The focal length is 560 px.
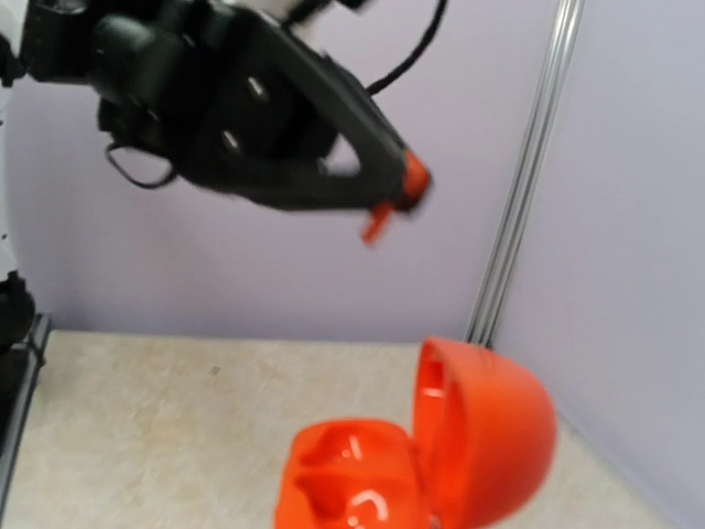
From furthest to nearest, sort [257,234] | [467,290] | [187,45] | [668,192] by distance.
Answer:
[467,290] → [257,234] → [668,192] → [187,45]

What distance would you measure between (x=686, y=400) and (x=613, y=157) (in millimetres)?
363

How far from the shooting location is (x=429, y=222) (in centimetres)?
92.7

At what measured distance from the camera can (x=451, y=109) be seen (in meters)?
0.864

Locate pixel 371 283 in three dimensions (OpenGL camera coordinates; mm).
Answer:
(41, -31, -932)

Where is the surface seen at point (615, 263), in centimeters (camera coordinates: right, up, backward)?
(38.7, 0.1, -76.4)

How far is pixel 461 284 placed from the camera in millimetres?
999

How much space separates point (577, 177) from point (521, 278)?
207 millimetres

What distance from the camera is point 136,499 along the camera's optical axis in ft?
1.578

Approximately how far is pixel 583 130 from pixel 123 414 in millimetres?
773

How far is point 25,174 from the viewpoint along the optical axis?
689mm

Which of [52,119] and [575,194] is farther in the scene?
[575,194]

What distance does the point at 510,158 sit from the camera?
0.937m

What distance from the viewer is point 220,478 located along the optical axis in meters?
0.537

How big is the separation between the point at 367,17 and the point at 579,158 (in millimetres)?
396

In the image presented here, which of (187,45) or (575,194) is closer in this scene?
(187,45)

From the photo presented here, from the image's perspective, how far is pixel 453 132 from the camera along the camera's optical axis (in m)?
0.881

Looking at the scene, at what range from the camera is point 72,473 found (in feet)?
1.608

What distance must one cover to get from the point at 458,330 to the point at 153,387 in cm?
58.2

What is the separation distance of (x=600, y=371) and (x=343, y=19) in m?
0.627

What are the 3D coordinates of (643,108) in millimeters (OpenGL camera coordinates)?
(421, 222, -726)

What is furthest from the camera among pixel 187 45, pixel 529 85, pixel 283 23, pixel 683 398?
pixel 529 85
